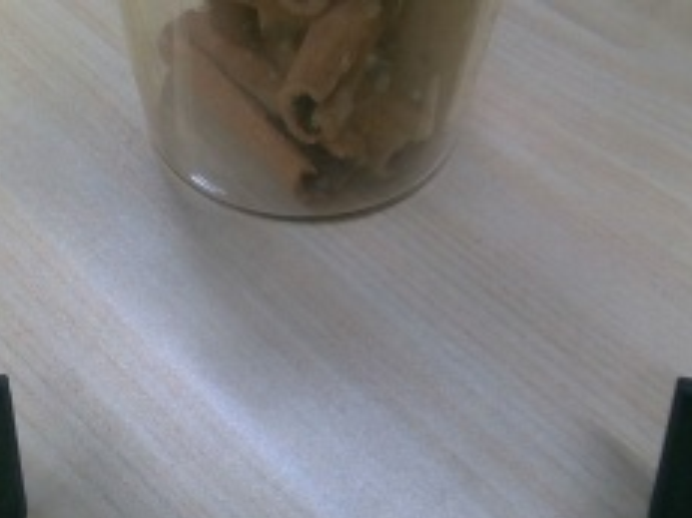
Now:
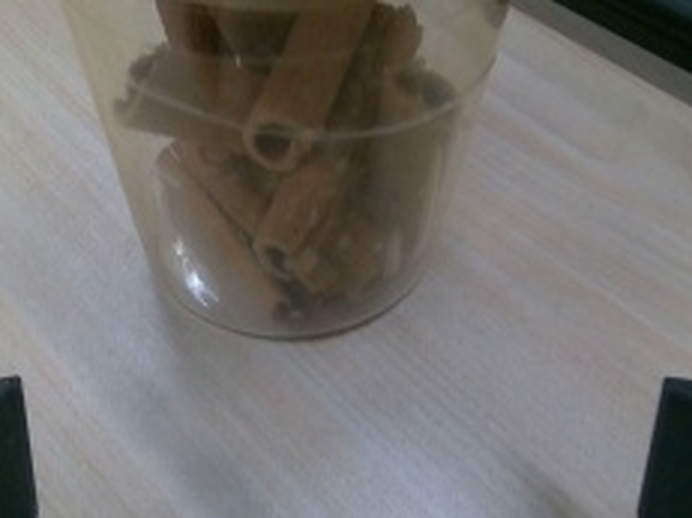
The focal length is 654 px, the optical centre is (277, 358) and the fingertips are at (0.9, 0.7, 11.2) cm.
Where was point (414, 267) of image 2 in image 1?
[443, 141]
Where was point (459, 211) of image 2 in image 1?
[482, 96]
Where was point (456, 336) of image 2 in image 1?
[487, 216]
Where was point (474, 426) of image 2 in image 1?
[511, 302]
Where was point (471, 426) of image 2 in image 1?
[508, 302]
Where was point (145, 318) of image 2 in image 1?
[153, 203]
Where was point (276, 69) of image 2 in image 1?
out of view
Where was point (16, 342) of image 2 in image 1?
[12, 231]
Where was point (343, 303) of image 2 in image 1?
[368, 180]
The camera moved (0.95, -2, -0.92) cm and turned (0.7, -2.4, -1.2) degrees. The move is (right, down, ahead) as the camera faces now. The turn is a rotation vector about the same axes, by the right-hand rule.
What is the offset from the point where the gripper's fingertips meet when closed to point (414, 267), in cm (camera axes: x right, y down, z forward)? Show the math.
In image 1: (443, 141)
Lens distortion: small
With the camera's turn undone = (443, 141) rotated by (-0.7, 2.4, 1.2) degrees = (476, 151)
Shift in y = 151 - 267 = -116 px
Pixels from centre = 151 - 358 = -207 px
Depth = (focal length × move down - pixels from centre × move ahead) / shift = (654 × (-2) - (-207) × (-0.92)) / (-116) = (-1308 - 190.44) / (-116) = -1498.44 / (-116) = 12.9 cm
Right of the camera = (x - centre x) × depth / focal length = (414 - 277) × 12.9 / 654 = 2.7 cm
Down from the camera = (y - centre y) × depth / focal length = (267 - 358) × 12.9 / 654 = -1.8 cm
Offset = (right, down, depth) - fingertips = (2.7, -1.8, 12.9) - (0.9, 0.7, 11.2) = (1.8, -2.5, 1.7) cm
Between the fingers? no
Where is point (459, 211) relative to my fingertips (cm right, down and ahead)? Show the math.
In image 1: (482, 96)
Lens distortion: small
With the camera's turn undone = (482, 96) rotated by (-0.7, 2.4, 1.2) degrees = (517, 106)
Shift in y = 106 - 211 = -105 px
Pixels from centre = 106 - 358 = -252 px
Depth = (focal length × move down - pixels from centre × move ahead) / shift = (654 × (-2) - (-252) × (-0.92)) / (-105) = (-1308 - 231.84) / (-105) = -1539.84 / (-105) = 14.7 cm
Right of the camera = (x - centre x) × depth / focal length = (459 - 277) × 14.7 / 654 = 4.1 cm
Down from the camera = (y - centre y) × depth / focal length = (211 - 358) × 14.7 / 654 = -3.3 cm
Offset = (right, down, depth) - fingertips = (4.1, -3.3, 14.7) - (0.9, 0.7, 11.2) = (3.2, -4.0, 3.5) cm
Between the fingers? no
